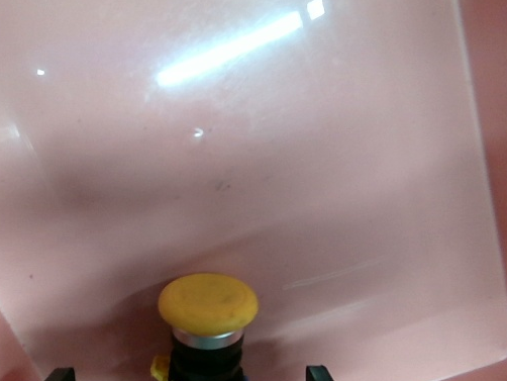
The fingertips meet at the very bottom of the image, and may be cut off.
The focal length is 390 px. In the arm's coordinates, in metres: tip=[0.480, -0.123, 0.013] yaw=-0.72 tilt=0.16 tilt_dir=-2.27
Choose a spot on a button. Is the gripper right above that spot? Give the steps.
Button: pixel (206, 365)
Where the gripper would land: (191, 374)
Error right in the picture ≈ 0.006 m
Error up in the picture ≈ 0.008 m
Picture right, in the arm's axes = (cos(yaw), sin(yaw)) = (cos(-0.72), sin(-0.72)) = (0.752, -0.659)
Picture up, in the arm's axes = (-sin(yaw), cos(yaw)) = (0.659, 0.752)
Move = error right × picture right + error up × picture up = 0.006 × (0.752, -0.659) + 0.008 × (0.659, 0.752) = (0.010, 0.002) m
Target = tip + move = (0.480, -0.123) + (0.010, 0.002) = (0.490, -0.121) m
Length of the move = √(0.010² + 0.002²) = 0.010 m
Lined up (within 0.02 m)? 0.010 < 0.02, so yes
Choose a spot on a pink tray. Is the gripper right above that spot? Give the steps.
Pink tray: pixel (246, 139)
Where the gripper would land: (191, 374)
Error right in the picture ≈ 0.025 m
Error up in the picture ≈ 0.095 m
Picture right, in the arm's axes = (cos(yaw), sin(yaw)) = (cos(-0.72), sin(-0.72)) = (0.752, -0.659)
Picture up, in the arm's axes = (-sin(yaw), cos(yaw)) = (0.659, 0.752)
Move = error right × picture right + error up × picture up = 0.025 × (0.752, -0.659) + 0.095 × (0.659, 0.752) = (0.081, 0.055) m
Target = tip + move = (0.480, -0.123) + (0.081, 0.055) = (0.561, -0.068) m
Length of the move = √(0.081² + 0.055²) = 0.098 m
Lined up (within 0.02 m)? 0.098 ≥ 0.02, so no
